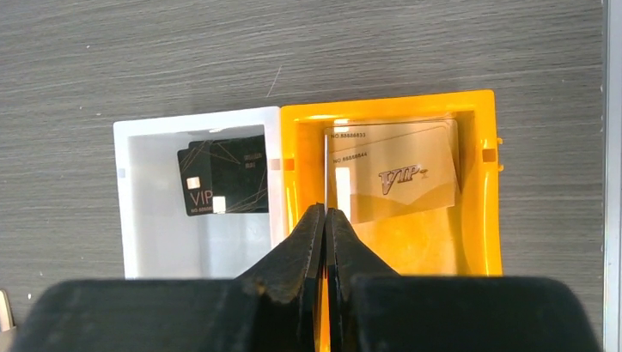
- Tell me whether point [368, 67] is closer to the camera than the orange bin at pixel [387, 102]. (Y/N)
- N.
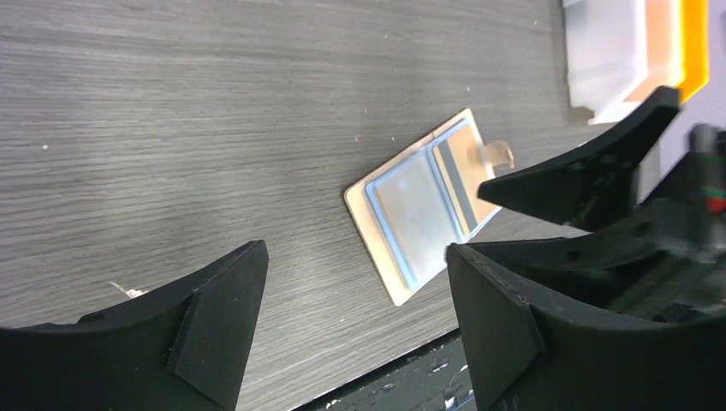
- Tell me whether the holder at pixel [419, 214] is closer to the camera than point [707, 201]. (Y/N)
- N.
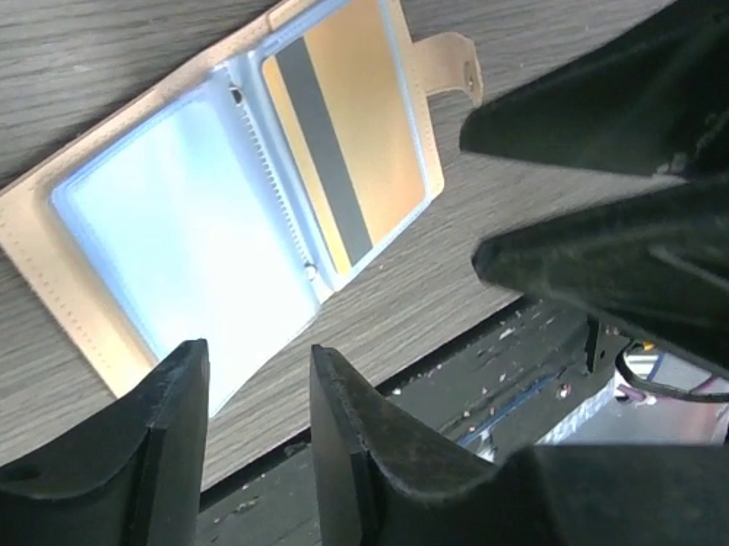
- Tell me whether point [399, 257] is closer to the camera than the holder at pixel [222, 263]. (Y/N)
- N.
